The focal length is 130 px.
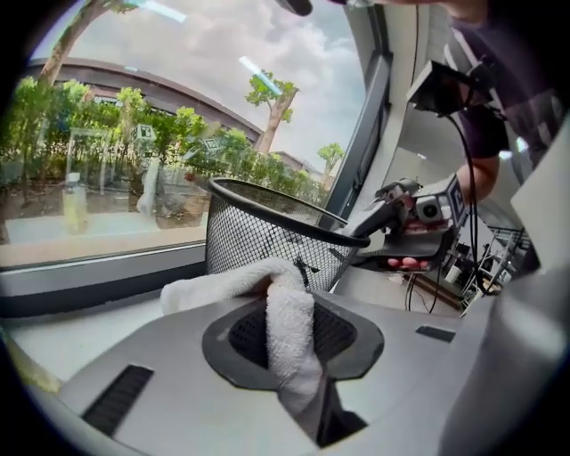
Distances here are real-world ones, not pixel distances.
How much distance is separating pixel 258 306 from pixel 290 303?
2.1 centimetres

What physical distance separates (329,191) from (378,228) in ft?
3.01

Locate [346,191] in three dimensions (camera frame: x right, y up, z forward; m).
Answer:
(0.461, 0.281, 0.984)

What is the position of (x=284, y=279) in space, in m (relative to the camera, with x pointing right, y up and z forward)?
(-0.002, -0.038, 0.094)

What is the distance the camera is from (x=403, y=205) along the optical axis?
159mm

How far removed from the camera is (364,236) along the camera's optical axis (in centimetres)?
16.7

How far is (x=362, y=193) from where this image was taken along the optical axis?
1694 mm

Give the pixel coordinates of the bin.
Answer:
(258,235)

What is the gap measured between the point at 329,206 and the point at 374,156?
4.237 ft

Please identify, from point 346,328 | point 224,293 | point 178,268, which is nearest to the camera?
point 346,328

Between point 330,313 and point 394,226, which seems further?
point 394,226

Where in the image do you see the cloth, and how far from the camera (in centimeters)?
[289, 329], 7.7 centimeters

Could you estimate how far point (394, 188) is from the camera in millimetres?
171

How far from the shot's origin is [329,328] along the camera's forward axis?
0.07 metres

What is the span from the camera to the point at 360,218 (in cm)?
17.2

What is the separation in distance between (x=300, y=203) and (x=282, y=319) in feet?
0.82

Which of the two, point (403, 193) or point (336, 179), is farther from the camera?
point (336, 179)

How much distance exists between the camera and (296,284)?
9.4cm

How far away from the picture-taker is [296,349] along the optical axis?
0.07 metres
